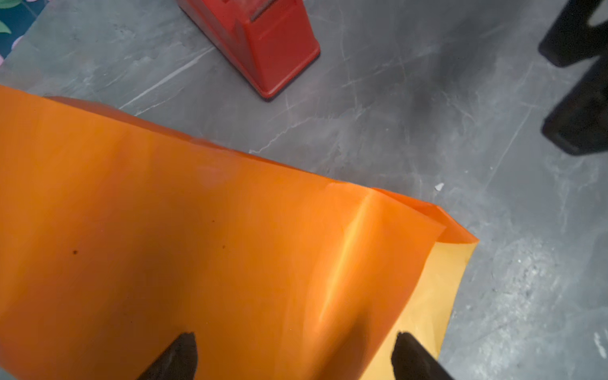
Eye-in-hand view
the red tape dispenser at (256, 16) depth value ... 16.9 cm
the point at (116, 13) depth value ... 29.8 cm
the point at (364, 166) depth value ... 20.1 cm
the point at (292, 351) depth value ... 10.9 cm
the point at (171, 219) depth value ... 13.2 cm
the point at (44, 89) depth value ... 28.7 cm
